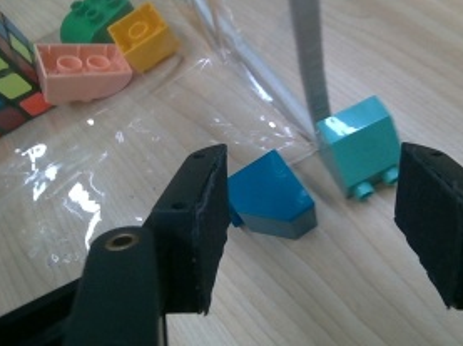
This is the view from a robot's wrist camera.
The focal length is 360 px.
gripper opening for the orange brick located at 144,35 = 1.2 in
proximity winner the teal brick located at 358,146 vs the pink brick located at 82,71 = The teal brick
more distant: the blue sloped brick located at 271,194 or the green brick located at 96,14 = The green brick
